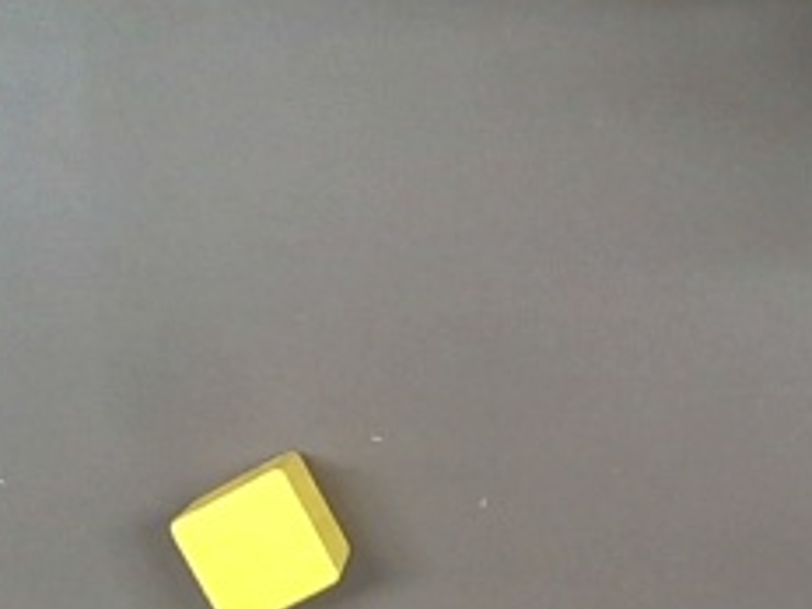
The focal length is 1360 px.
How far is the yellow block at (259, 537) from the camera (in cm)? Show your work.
Physical span ≈ 5.3 cm
Edges: (232, 483), (294, 608)
Span in pixels = √((294 - 232)² + (608 - 483)²) = 140 px
Depth = focal length · physical span / span in pixels = 1360 · 5.3 / 140 = 51.5 cm
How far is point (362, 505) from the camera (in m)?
0.559
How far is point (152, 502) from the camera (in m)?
0.559
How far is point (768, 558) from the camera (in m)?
0.563
